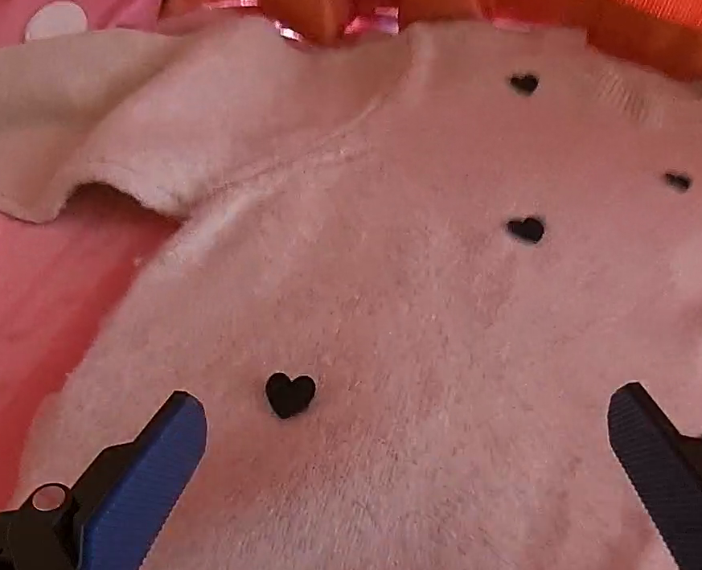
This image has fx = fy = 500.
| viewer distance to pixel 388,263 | 8.4 inches |
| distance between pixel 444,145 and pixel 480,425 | 6.3 inches |
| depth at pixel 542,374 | 6.9 inches |
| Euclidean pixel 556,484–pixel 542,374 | 1.7 inches |
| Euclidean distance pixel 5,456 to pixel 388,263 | 7.7 inches |
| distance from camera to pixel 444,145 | 10.4 inches |
